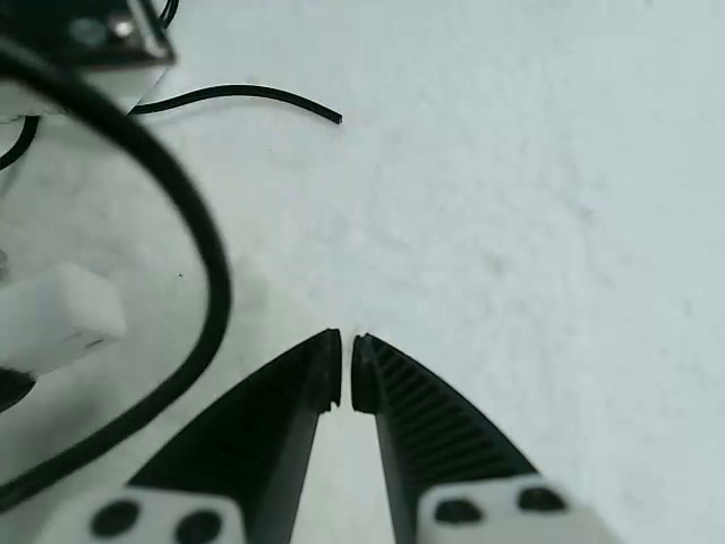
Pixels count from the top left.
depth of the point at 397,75 That's 25.0 centimeters.
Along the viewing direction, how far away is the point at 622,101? Depth: 24.1 centimeters.
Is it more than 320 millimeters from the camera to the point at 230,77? No.
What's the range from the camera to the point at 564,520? Looks like 7.3 centimeters.
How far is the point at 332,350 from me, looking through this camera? Close to 13.4 centimeters.
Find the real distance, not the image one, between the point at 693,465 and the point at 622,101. Estimated: 16.2 centimeters.
